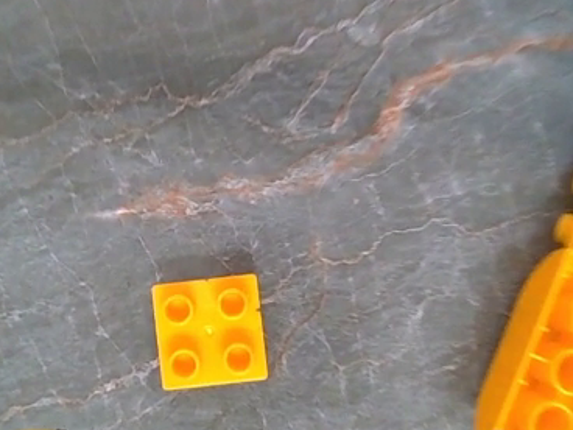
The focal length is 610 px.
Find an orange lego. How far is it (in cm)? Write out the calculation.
Location: (210, 332)
Edges: (203, 279), (215, 384)
Apparent size = sqrt((215 - 203)^2 + (384 - 279)^2) = 106 px
Actual size: about 3.1 cm
Distance from the camera = focal length * actual size / apparent size = 610 * 3.1 / 106 = 17.8 cm
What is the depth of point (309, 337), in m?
0.192
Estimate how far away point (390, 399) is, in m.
0.191
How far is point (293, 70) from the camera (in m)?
0.194
